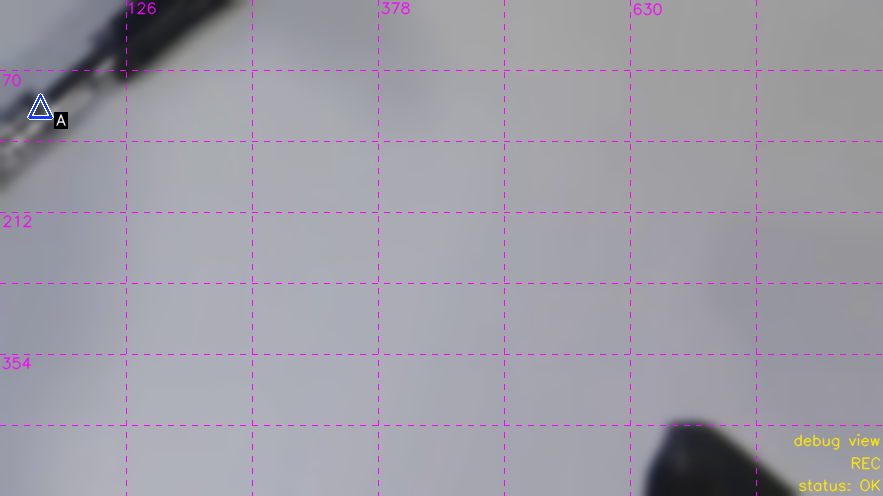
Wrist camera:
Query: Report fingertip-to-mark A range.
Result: Roughly 20 cm
